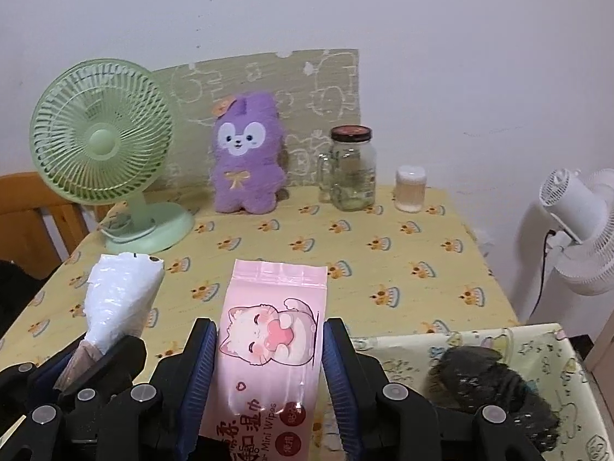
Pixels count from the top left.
Q1. Facing the camera, which way do I nudge the green fan so it gets nearer the pink cat-printed wipes pack, my left or right?
A1. Left

Q2. If the purple plush toy slides right in the image, does the sideways gap between it and the green fan get smaller?
A2. No

Q3. Pulled directly away from the camera, would the pink cat-printed wipes pack lead the way ahead of the purple plush toy?
A3. No

